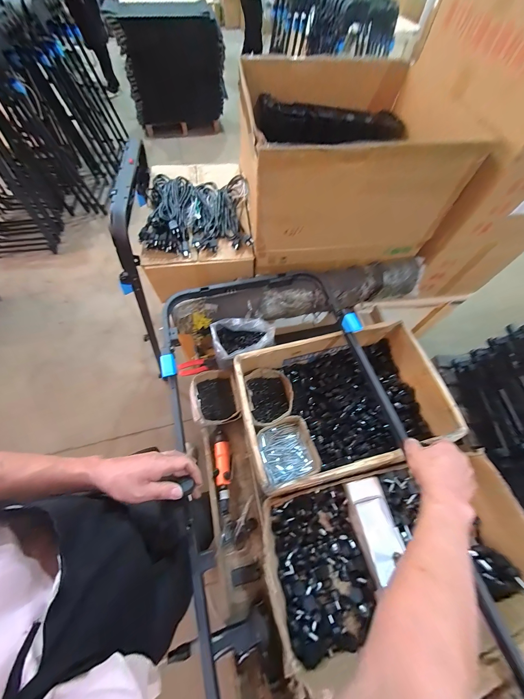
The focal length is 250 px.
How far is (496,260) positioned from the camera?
87.7cm

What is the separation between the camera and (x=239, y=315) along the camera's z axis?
0.788 metres

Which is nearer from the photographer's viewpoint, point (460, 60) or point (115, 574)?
point (115, 574)

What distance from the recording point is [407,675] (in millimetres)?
220

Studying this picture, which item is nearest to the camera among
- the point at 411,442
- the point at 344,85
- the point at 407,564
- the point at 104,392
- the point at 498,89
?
the point at 407,564

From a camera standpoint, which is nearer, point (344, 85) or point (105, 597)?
point (105, 597)

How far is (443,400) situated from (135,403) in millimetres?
1512

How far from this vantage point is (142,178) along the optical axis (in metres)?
0.971

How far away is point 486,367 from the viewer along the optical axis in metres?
1.309

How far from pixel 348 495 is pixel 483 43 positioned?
1.142 m

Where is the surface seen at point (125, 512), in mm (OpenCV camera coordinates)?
(-227, 269, 417)

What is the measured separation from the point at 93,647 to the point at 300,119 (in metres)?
1.145

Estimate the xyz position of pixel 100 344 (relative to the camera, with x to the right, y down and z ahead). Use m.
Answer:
(-1.071, -0.034, 1.667)

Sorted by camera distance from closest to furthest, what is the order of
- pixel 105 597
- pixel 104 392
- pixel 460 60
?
1. pixel 105 597
2. pixel 460 60
3. pixel 104 392

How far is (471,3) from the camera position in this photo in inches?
24.14

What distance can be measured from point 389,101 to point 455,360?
1299 mm

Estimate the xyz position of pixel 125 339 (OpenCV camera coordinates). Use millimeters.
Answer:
(-906, -69, 1667)

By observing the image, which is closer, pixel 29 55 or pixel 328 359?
pixel 328 359

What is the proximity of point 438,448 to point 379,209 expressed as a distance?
60.2 cm

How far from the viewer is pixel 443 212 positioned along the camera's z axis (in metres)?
0.711

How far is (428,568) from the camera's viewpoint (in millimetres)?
294

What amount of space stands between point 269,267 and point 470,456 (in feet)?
2.487

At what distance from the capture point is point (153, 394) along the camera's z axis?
4.928 ft
